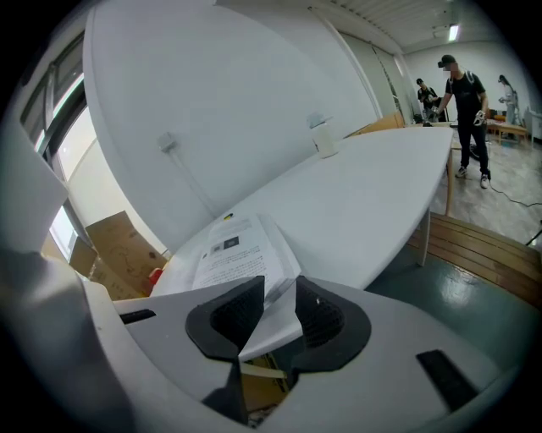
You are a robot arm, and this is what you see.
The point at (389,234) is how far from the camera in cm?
The point at (389,234) sits about 12.0 centimeters away.
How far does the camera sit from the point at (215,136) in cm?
About 57.2 centimeters.
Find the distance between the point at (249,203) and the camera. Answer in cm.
51.1 centimeters, roughly.
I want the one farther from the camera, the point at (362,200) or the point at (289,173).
My answer is the point at (289,173).
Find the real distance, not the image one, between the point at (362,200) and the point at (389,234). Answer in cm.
Roughly 8.3 centimeters in a straight line.
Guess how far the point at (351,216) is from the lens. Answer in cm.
That's 17.6 centimeters.
